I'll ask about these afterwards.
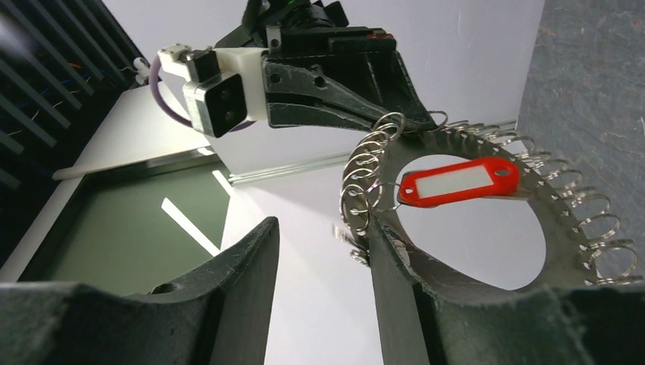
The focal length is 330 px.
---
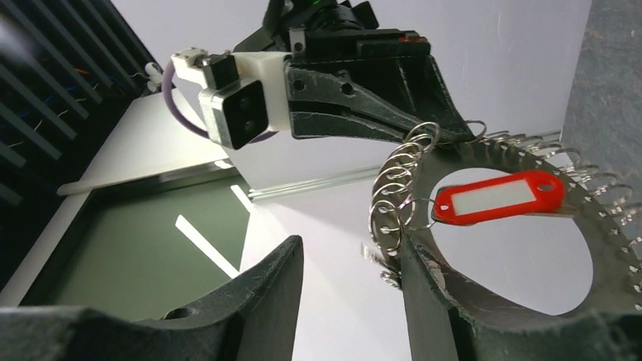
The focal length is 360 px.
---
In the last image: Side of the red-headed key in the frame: right.
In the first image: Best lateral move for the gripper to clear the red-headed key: left.
